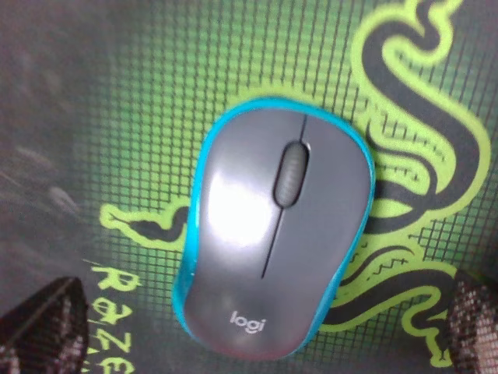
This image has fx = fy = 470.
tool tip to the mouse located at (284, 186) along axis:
3.4 centimeters
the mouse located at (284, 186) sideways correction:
0.9 centimeters right
